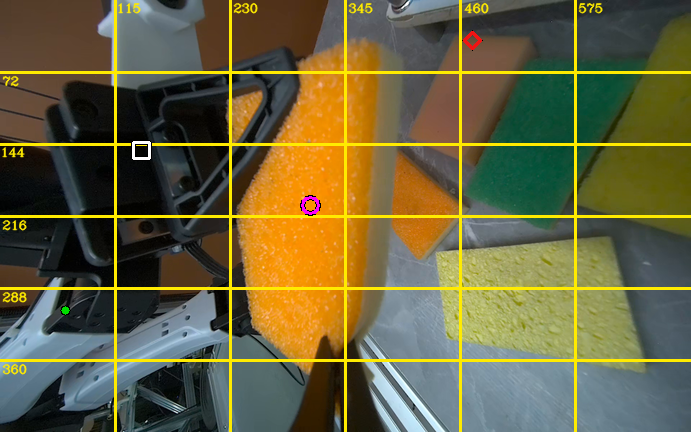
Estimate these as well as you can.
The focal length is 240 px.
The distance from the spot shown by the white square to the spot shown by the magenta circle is 8.4 centimeters.
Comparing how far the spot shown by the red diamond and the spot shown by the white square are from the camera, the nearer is the spot shown by the white square.
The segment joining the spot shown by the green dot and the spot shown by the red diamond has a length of 39.9 centimeters.
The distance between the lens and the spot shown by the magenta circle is 8.6 centimeters.
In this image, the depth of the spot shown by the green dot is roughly 18.0 centimeters.
